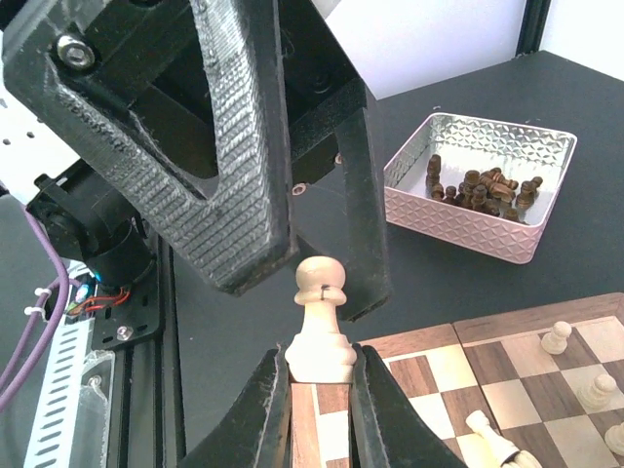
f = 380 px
Q: What tool-frame translation puts the tip on the pale chessman seen at <321, 317>? No need to be exact. Spell it out.
A: Zero centimetres to the right; two centimetres up; zero centimetres back.
Q: How far forward must the end effector still travel before its fingertips draw even with the patterned silver tin seen at <458, 234>? No need to be exact. Spell it out.
A: Twenty-nine centimetres.
Q: right of the claw: the patterned silver tin seen at <458, 234>? (yes/no)
A: Yes.
